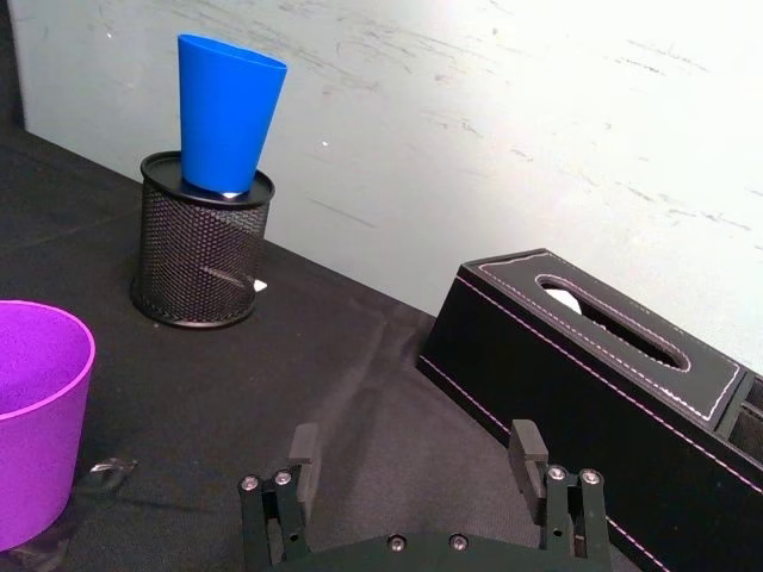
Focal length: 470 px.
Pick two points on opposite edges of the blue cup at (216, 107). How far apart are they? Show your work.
True size ≈ 9.4 cm
Edges: (194, 183), (234, 46)
Size in pixels = √((234 - 194)² + (183 - 46)²) = 143 px
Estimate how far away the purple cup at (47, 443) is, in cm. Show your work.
True size ≈ 9.0 cm
Edges: (47, 306), (47, 527)
Size in pixels = 527 - 306 = 221 px
Distance from the camera = focal length × true size / size in pixels = 470 × 9.0 / 221 = 19.1 cm
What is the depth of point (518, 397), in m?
0.313
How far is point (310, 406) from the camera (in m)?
0.300
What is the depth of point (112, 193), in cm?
45.9
